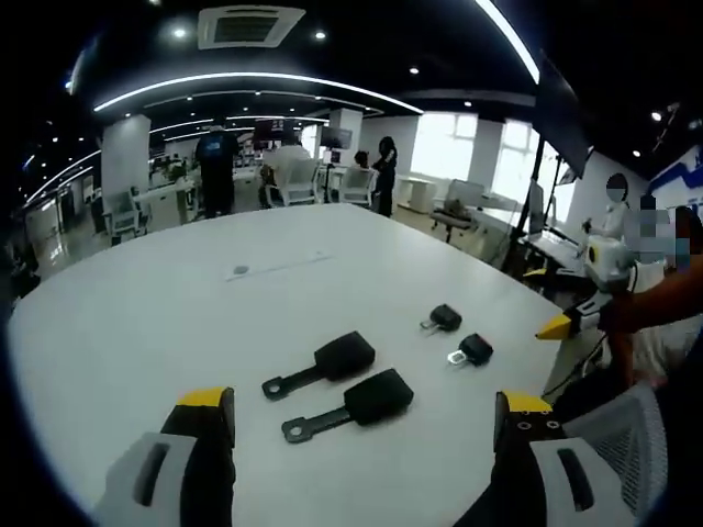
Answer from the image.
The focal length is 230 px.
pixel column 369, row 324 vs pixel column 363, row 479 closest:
Pixel column 363, row 479
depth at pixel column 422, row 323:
0.408 m
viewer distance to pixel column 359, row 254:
0.650 m
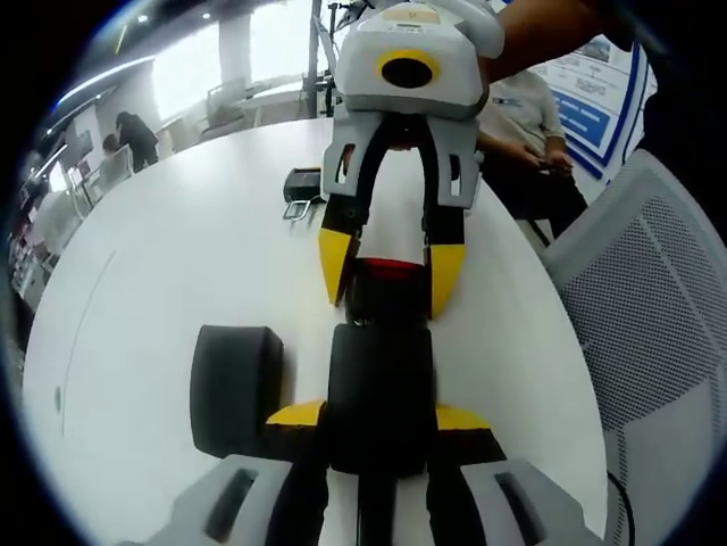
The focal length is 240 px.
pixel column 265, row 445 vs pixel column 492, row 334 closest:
Pixel column 265, row 445
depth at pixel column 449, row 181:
0.133 m
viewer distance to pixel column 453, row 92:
0.094 m
